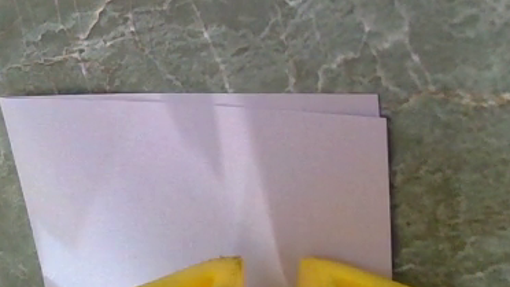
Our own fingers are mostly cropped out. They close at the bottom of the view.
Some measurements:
What's the remaining forward stroke to the paper at column 146, row 188? Reply in plain English.
Answer:
Around 2.2 centimetres to go.
Which horizontal and vertical shift centers the end effector on the paper at column 146, row 188? Reply in plain English.
Answer:
It needs 2.7 centimetres left and 0.4 centimetres up.
